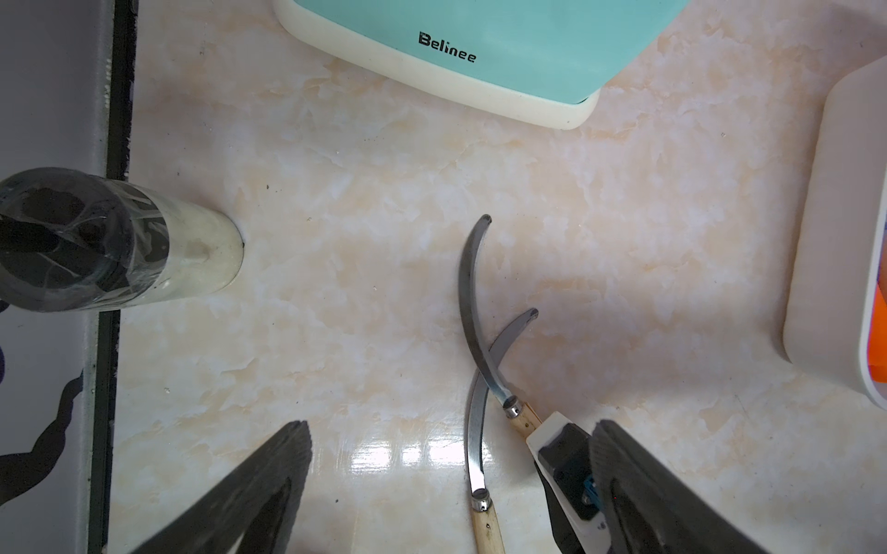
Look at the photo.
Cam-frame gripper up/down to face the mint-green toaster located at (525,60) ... Up
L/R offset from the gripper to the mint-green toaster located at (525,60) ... Right by 5.6cm
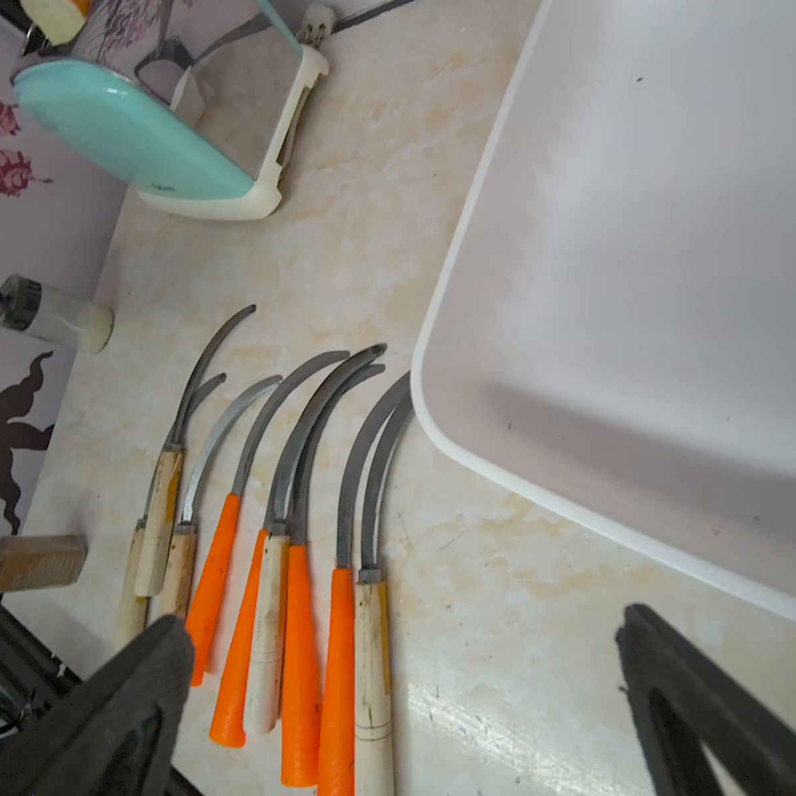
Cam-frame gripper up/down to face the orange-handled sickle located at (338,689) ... Down
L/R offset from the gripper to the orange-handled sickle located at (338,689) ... Left by 4.9cm
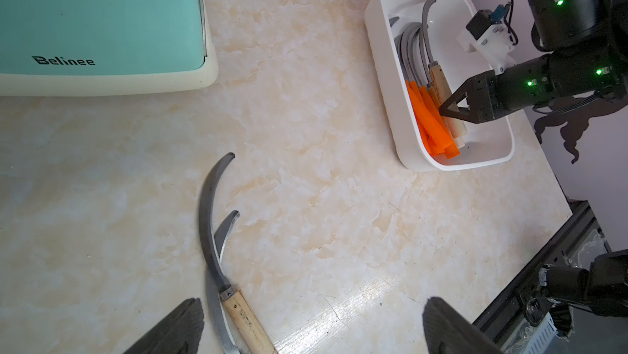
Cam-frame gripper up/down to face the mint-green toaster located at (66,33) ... Up
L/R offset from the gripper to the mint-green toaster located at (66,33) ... Left by 20.9cm
